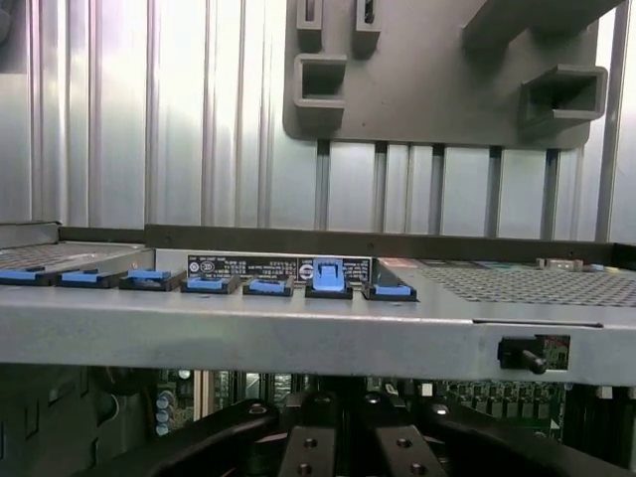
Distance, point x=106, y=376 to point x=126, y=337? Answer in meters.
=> About 0.113 m, straight-line.
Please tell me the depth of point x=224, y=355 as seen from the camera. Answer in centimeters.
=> Close to 10.5 cm.
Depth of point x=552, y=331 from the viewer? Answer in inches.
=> Around 4.2 in.
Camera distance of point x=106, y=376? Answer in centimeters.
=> About 19.5 cm from the camera.
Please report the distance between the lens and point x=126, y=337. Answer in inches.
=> Somewhere near 4.1 in.
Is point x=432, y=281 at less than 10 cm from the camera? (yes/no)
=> No
